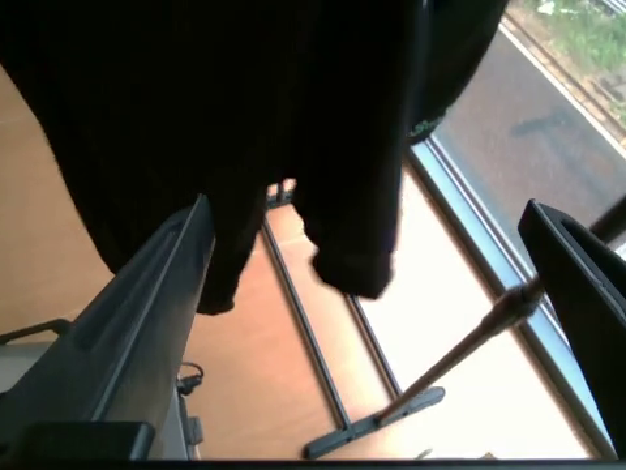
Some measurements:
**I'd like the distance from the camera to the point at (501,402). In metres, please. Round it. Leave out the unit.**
1.12

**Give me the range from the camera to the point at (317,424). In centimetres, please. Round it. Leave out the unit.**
108

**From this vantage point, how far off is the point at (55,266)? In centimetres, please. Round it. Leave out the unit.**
124

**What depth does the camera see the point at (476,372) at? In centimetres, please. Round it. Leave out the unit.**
116

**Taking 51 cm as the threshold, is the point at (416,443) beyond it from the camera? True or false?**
true

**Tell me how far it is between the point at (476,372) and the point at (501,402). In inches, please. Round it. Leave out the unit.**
4

